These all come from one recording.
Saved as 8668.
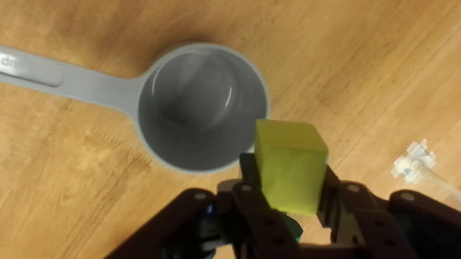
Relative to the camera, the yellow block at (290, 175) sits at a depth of one hundred thirty-nine millimetres.
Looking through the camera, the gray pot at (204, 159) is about two hundred twenty-four millimetres away.
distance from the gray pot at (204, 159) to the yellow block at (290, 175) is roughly ninety-six millimetres
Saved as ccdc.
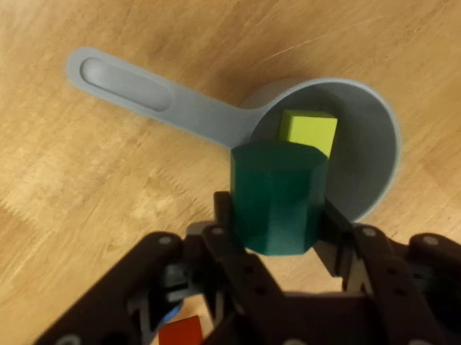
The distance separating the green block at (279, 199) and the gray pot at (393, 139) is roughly eighty-six millimetres.
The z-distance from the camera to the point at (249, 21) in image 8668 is two hundred forty-two millimetres.
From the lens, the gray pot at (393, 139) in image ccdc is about one hundred eighty-six millimetres away.
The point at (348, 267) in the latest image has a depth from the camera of one hundred twenty-eight millimetres.
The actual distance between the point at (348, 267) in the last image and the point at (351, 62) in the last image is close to one hundred forty-nine millimetres.
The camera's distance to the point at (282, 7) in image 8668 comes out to two hundred forty-five millimetres.
